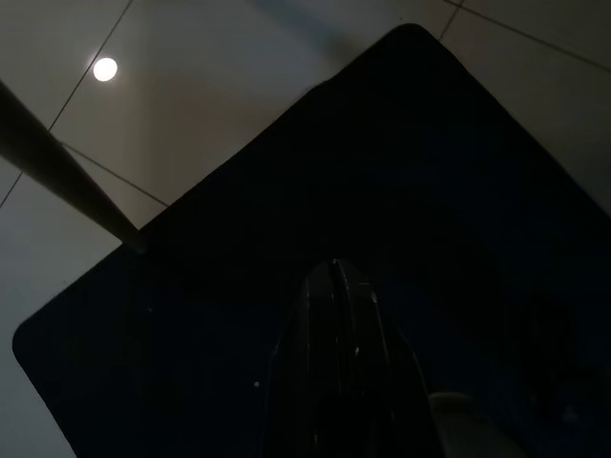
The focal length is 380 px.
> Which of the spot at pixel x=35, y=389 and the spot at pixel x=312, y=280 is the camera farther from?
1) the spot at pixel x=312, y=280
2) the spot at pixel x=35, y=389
2) the spot at pixel x=35, y=389
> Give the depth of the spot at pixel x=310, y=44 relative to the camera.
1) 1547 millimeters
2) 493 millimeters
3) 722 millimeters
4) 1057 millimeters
3) 722 millimeters
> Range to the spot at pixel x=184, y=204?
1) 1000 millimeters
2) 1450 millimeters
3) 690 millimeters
3) 690 millimeters
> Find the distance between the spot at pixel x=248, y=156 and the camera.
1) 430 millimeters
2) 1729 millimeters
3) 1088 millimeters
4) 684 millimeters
4) 684 millimeters
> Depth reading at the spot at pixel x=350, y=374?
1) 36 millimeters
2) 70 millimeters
2) 70 millimeters
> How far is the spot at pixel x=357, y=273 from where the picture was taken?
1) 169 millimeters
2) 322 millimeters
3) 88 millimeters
3) 88 millimeters
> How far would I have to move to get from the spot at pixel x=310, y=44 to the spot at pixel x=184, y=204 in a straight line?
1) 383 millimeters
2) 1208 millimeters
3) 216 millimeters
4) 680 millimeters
1) 383 millimeters
